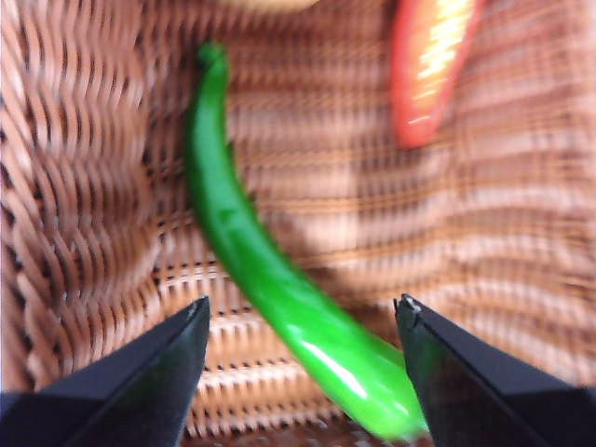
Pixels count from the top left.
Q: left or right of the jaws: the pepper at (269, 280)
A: Left, that's it.
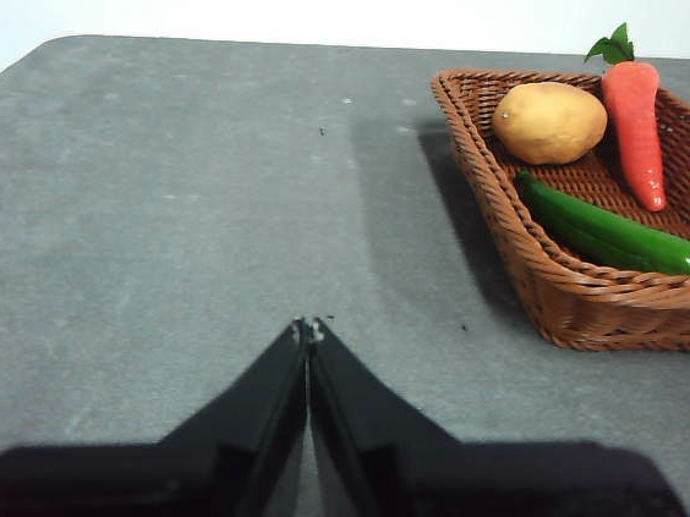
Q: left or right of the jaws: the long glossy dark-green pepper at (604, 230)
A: Right, that's it.
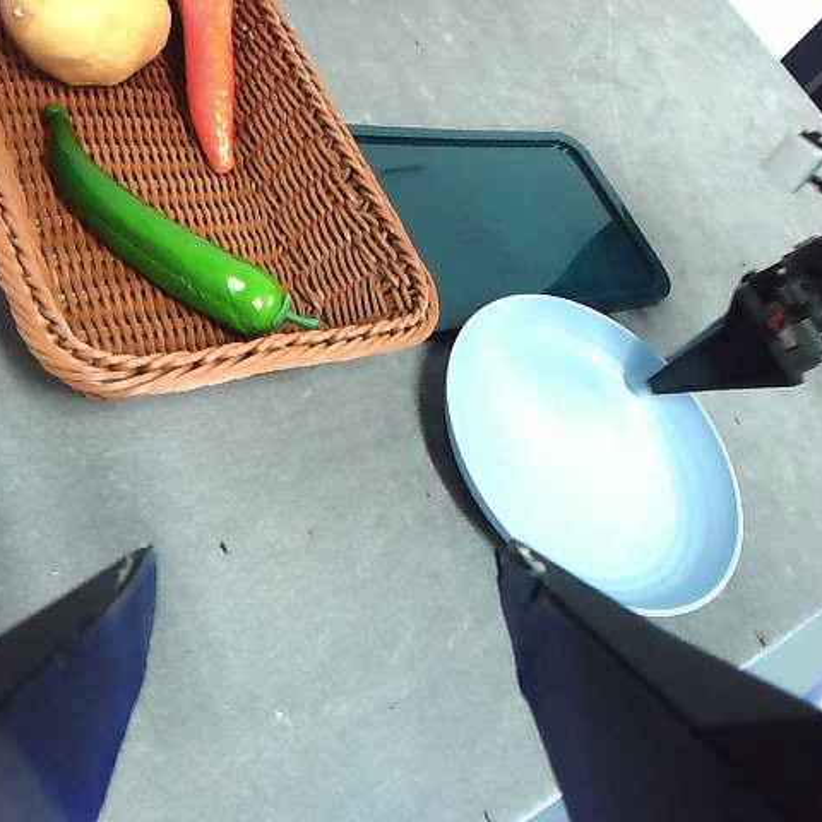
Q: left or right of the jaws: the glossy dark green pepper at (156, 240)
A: Left, that's it.
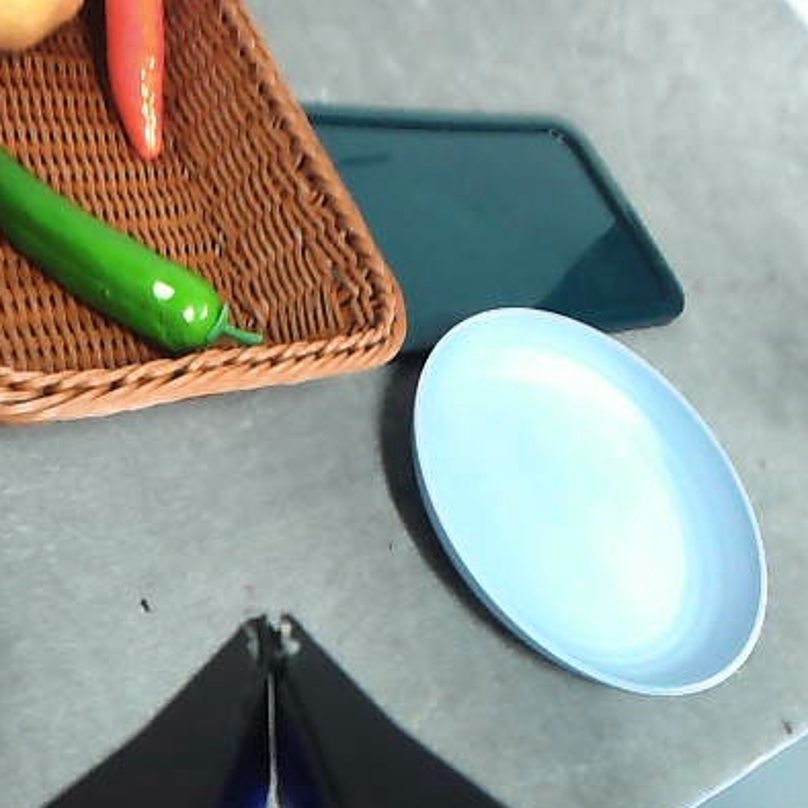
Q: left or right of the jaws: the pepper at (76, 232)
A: Left, that's it.
